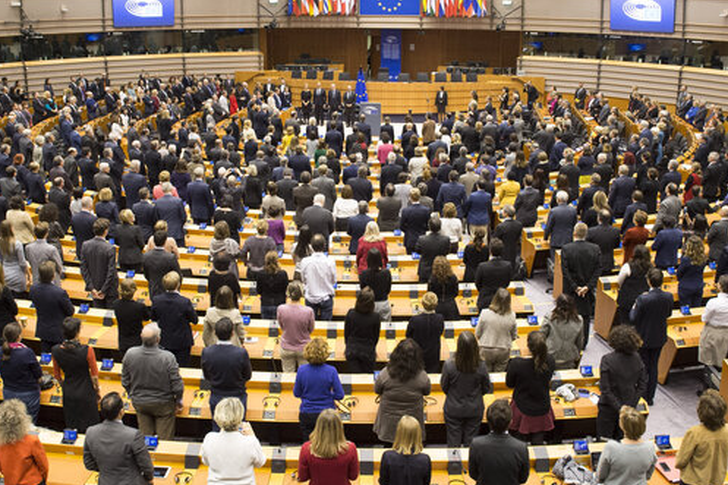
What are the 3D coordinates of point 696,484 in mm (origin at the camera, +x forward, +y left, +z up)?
(6345, -2529, -1833)

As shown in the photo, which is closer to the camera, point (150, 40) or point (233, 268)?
point (233, 268)

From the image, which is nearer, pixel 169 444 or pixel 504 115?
pixel 169 444

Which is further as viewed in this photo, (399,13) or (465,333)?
(399,13)

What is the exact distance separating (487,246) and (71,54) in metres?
24.6

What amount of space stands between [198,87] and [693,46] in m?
17.1

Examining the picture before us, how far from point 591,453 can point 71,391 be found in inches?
180

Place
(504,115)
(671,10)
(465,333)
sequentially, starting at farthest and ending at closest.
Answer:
(671,10) → (504,115) → (465,333)

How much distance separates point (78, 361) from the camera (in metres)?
7.10

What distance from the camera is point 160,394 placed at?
23.5 feet

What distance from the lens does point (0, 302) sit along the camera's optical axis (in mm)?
8563

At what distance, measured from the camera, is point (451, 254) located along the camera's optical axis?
38.3ft

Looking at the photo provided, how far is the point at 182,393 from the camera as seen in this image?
23.5 feet

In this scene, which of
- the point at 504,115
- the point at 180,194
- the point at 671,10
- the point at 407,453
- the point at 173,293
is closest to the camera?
the point at 407,453

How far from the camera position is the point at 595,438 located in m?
8.36

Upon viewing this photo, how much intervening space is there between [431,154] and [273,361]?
836cm

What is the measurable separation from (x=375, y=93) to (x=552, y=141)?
41.2ft

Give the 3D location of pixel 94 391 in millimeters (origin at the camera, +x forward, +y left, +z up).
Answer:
(7334, 2431, -1343)

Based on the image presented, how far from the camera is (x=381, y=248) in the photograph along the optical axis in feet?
32.1

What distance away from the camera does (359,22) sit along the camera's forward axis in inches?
1266

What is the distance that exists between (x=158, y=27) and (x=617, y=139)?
20041 millimetres

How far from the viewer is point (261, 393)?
8.19m

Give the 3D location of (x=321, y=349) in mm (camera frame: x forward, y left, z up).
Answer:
(6794, 355, -885)
